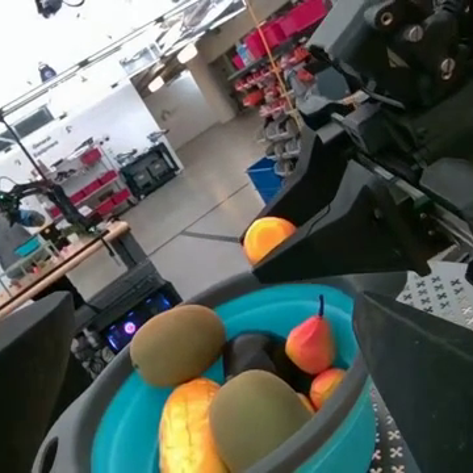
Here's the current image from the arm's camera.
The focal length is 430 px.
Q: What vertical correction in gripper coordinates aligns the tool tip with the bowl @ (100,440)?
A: Go 16.4 cm down.
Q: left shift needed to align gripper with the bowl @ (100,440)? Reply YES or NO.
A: YES.
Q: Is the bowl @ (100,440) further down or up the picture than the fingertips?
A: The bowl @ (100,440) is further down in the picture.
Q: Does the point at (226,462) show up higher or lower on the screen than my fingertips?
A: In the 2D image, the point at (226,462) appears lower than the fingertips.
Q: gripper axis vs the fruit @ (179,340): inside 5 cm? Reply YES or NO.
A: NO.
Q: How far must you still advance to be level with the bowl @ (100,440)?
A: Estimated 12.1 cm.
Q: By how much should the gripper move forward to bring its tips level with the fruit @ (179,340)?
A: That'd be 15.6 cm.
